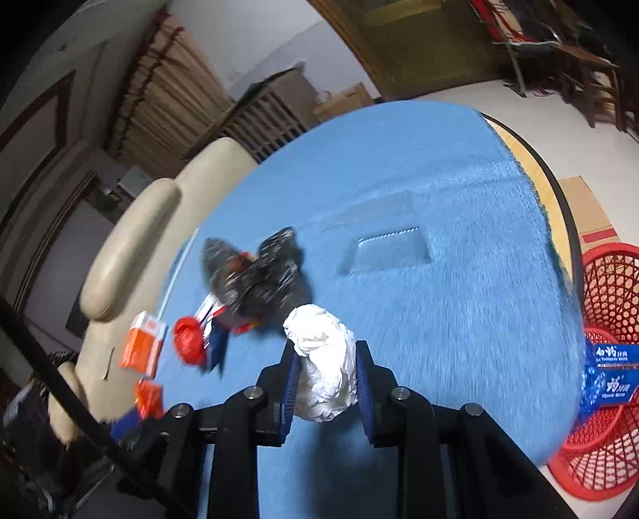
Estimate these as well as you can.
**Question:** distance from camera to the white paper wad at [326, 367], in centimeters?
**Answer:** 10 cm.

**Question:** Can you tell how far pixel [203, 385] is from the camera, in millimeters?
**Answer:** 283 mm.

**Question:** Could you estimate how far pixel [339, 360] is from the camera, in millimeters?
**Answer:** 99 mm.

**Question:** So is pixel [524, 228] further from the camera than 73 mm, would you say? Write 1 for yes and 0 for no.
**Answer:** 1

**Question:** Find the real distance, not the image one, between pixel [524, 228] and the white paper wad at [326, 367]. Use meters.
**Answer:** 0.19 m.

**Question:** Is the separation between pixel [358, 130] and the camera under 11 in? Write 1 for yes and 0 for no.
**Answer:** 0

